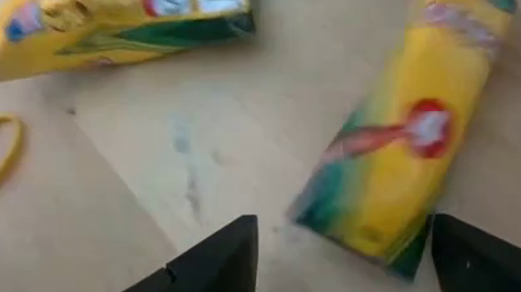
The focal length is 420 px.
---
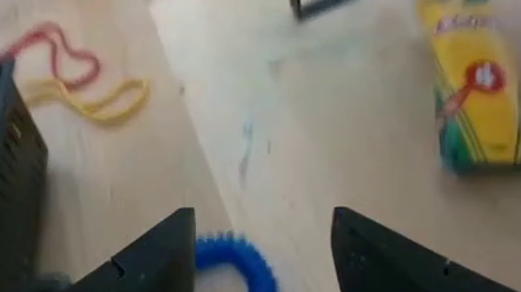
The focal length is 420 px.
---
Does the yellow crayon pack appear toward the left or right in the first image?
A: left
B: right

A

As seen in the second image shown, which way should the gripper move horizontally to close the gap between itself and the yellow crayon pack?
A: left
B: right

B

